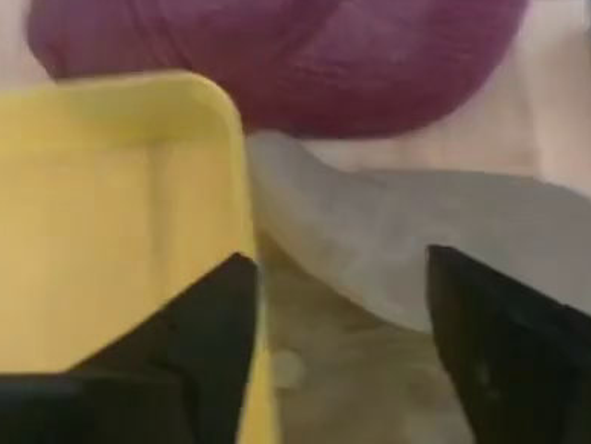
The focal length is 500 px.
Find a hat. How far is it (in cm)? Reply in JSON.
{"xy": [338, 0], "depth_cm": 19.0}
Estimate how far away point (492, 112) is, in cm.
24.0
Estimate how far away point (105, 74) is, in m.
0.189
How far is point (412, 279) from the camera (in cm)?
17.6
